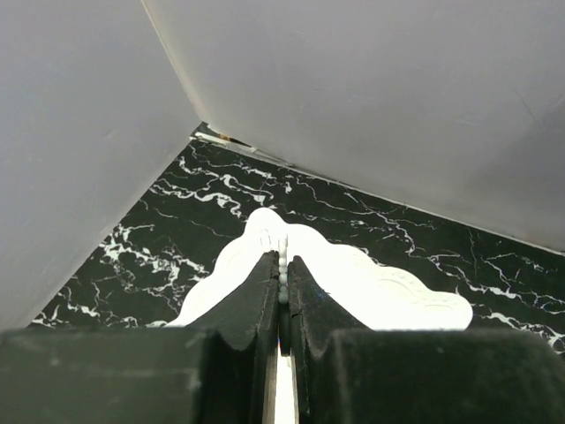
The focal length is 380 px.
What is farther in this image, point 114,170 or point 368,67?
point 114,170

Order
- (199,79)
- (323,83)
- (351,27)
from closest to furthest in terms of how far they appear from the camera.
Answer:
(351,27) → (323,83) → (199,79)

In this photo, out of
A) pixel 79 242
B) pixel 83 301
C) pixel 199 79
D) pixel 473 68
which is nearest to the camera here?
pixel 473 68

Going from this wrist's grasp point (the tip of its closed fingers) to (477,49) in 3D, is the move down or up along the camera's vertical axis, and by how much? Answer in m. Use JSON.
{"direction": "up", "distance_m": 0.171}

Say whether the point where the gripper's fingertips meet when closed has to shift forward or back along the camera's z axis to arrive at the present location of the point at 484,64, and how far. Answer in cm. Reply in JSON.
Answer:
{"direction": "forward", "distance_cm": 21.0}

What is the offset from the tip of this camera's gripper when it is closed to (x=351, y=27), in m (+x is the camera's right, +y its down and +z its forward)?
(0.074, -0.215, 0.256)

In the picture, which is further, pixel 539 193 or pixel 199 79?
pixel 199 79

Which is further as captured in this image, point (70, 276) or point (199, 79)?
point (199, 79)

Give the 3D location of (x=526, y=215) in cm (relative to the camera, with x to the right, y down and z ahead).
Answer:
(31.7, 0.4, 48.5)

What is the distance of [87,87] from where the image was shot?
540 mm

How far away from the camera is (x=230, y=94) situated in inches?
24.82

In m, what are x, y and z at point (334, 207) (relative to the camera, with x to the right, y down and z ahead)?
(0.079, -0.007, 0.578)

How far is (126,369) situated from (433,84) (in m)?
0.44

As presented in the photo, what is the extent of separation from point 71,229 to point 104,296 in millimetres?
116

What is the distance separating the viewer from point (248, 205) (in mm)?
607

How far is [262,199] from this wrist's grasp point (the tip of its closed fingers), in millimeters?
464

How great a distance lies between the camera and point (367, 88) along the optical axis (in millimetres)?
460

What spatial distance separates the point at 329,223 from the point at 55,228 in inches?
15.74

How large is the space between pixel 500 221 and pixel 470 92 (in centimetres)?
21.1

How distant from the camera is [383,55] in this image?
16.15 inches

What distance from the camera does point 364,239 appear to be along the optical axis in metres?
0.54

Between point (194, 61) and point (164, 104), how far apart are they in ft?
0.33

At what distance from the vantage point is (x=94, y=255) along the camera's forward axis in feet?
1.97

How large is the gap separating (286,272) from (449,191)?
46.5 centimetres

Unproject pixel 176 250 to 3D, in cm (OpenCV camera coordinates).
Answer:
(-16.0, 5.8, 57.9)

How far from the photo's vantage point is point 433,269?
19.41 inches

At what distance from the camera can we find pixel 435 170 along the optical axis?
1.666 ft
